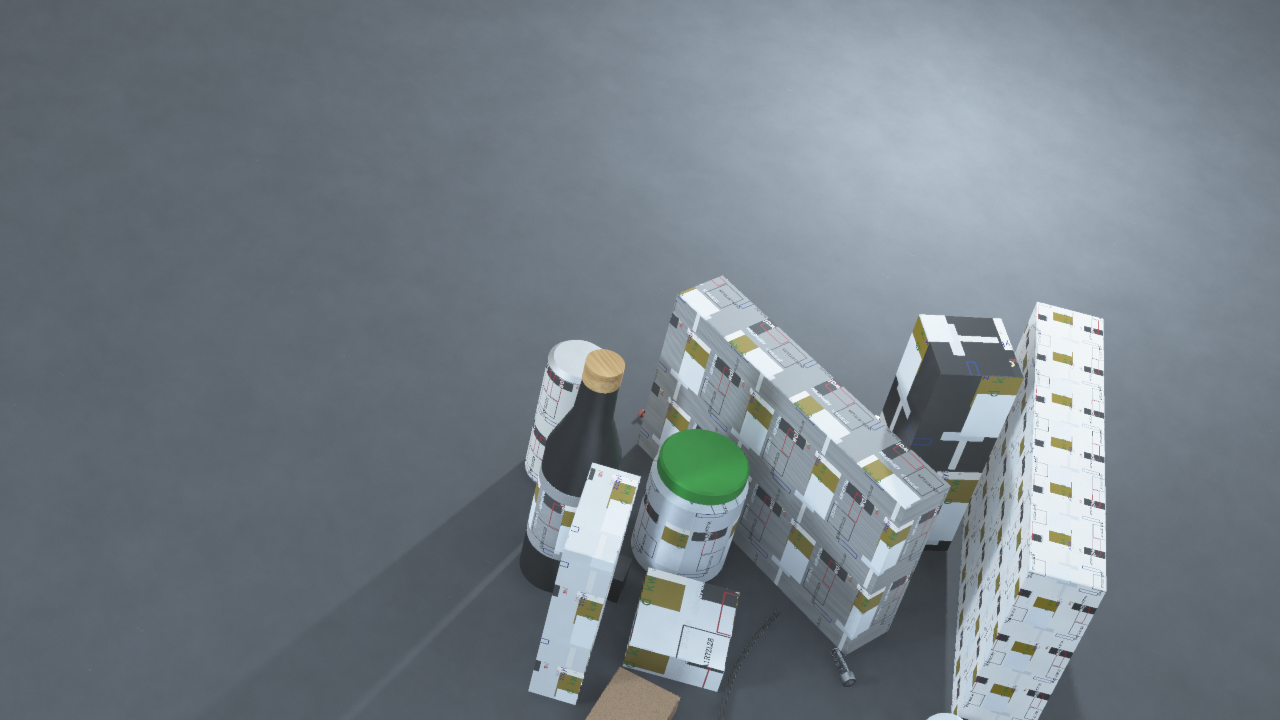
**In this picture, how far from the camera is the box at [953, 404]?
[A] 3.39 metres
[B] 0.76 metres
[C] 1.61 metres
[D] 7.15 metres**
C

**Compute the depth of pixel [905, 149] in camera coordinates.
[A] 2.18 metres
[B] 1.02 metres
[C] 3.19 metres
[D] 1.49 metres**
A

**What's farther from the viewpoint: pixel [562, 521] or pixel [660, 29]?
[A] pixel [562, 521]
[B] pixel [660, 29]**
B

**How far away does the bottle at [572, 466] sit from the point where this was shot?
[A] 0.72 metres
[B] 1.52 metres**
B

